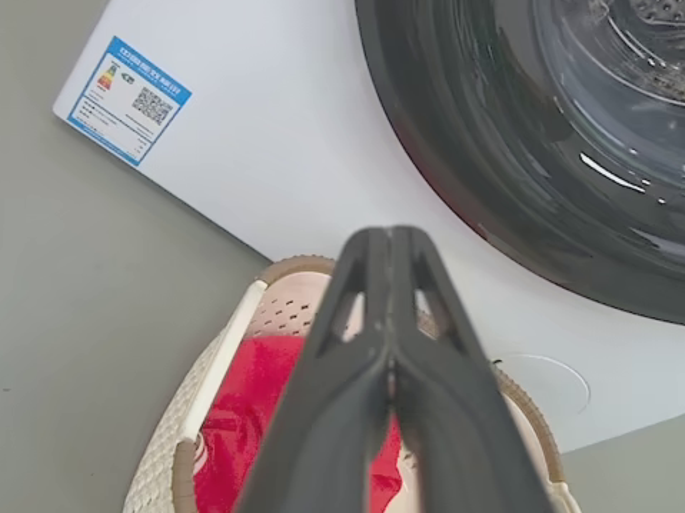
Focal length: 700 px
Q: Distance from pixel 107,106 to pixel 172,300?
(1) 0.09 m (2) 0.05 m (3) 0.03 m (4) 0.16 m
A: 4
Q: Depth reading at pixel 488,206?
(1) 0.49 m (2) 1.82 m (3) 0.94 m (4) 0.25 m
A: 1
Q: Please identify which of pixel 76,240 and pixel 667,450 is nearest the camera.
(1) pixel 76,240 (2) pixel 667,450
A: 1
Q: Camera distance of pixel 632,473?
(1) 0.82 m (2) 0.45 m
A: 1
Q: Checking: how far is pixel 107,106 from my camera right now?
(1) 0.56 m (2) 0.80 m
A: 1
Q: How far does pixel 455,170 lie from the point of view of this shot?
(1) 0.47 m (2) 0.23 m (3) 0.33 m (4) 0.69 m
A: 1
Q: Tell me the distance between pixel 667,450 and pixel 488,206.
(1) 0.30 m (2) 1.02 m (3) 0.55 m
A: 3
